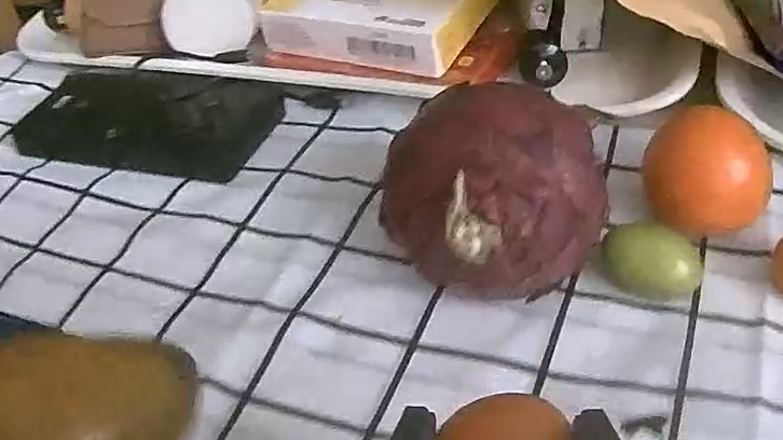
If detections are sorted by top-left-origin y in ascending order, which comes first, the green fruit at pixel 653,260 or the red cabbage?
The red cabbage.
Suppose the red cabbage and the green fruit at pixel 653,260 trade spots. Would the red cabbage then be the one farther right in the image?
Yes.
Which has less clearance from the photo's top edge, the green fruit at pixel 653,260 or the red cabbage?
The red cabbage.
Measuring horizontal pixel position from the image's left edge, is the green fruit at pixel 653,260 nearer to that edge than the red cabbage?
No.
